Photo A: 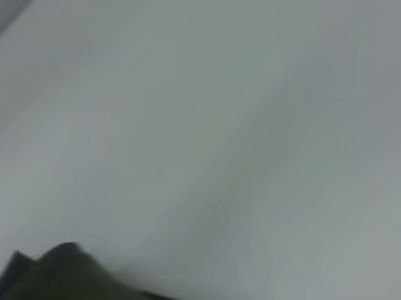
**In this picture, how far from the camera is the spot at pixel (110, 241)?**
Roughly 431 mm.

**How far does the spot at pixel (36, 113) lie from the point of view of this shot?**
It's about 596 mm away.

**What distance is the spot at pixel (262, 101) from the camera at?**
Approximately 435 mm.

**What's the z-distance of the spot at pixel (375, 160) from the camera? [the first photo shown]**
Somewhere near 356 mm.

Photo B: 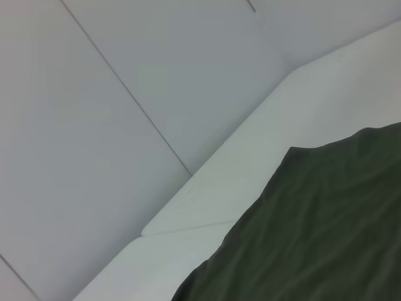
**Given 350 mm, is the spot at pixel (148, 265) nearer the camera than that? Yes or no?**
no

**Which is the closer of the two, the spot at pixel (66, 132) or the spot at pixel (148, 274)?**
It's the spot at pixel (148, 274).

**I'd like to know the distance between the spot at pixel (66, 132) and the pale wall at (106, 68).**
I get 161 mm.

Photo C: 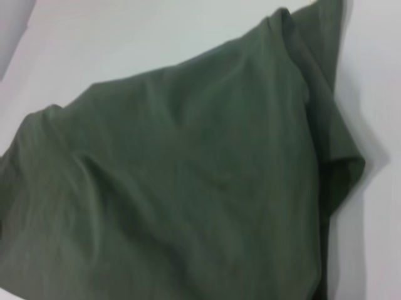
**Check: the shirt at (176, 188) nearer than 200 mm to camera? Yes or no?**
no

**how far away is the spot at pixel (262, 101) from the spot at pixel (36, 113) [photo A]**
Around 213 mm, point to point.

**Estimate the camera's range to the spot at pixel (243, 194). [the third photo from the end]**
Close to 392 mm.

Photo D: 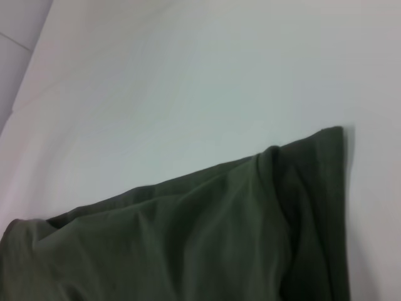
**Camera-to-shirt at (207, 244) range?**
Close to 262 mm.

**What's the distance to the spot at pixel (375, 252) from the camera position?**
207 mm, roughly.

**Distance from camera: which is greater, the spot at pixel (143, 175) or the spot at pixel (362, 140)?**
The spot at pixel (143, 175) is deeper.

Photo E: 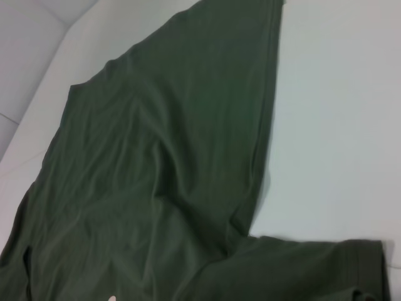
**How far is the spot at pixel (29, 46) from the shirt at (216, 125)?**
roughly 992 mm

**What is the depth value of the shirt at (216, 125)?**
392 mm from the camera.

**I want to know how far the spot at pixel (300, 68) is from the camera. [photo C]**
About 259 mm from the camera.

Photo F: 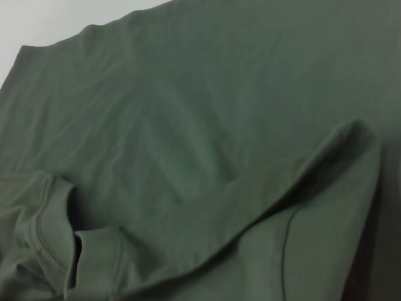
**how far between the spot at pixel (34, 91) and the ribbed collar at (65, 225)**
I get 268 mm.

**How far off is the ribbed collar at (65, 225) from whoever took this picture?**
The ribbed collar at (65, 225) sits about 381 mm away.

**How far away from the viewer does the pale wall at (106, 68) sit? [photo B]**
Roughly 1065 mm.

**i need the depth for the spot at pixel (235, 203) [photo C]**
Roughly 257 mm.

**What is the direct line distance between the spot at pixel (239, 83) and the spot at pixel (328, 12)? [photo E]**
My estimate is 109 mm.

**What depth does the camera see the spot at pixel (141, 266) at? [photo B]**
It's 831 mm away.

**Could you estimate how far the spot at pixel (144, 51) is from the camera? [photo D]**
I'd say 514 mm.

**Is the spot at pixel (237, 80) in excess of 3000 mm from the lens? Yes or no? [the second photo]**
no

